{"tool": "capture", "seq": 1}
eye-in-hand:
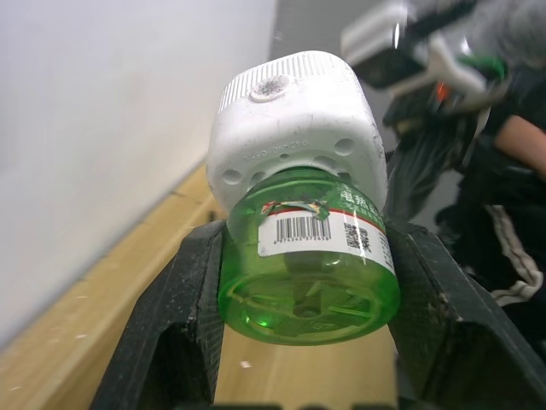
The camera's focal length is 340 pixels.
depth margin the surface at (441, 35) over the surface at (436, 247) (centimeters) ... 11.3
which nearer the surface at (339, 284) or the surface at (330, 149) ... surface at (339, 284)
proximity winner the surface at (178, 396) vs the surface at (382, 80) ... surface at (178, 396)
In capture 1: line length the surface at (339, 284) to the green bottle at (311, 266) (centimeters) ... 0.8
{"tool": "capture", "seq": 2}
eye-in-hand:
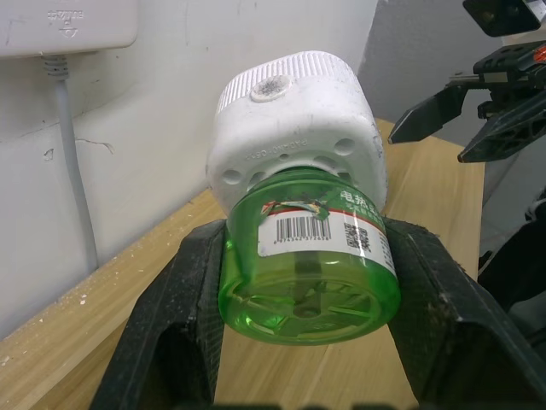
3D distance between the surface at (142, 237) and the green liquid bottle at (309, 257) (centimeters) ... 28.1
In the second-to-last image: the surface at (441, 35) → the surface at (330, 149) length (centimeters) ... 14.7
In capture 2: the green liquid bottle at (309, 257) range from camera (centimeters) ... 6.3
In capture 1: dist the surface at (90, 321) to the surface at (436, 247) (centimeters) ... 28.9
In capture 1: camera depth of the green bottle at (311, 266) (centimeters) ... 6.1
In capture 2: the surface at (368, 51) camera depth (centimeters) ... 74.2
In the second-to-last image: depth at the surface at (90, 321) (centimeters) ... 27.6
